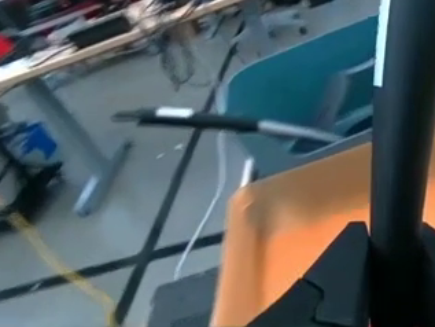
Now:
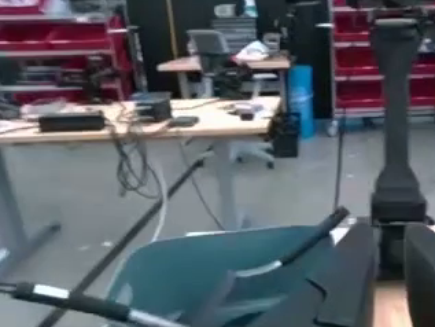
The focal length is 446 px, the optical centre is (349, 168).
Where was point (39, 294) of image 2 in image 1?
[162, 116]
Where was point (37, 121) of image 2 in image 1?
[68, 41]
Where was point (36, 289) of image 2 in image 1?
[158, 112]
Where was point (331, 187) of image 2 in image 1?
hidden
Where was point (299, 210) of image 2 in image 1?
hidden
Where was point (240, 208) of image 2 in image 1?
hidden
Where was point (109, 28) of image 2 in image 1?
out of view
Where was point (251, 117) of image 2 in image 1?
out of view
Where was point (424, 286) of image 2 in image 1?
on the gripper
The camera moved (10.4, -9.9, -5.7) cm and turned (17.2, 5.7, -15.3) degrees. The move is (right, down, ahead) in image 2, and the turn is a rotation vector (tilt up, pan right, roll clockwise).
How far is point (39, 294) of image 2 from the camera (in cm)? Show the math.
In image 1: (162, 116)
Lens distortion: too large to triangulate
Estimated depth: about 41.7 cm
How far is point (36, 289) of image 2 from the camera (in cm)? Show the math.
In image 1: (158, 112)
Lens distortion: too large to triangulate
Estimated depth: about 41.9 cm
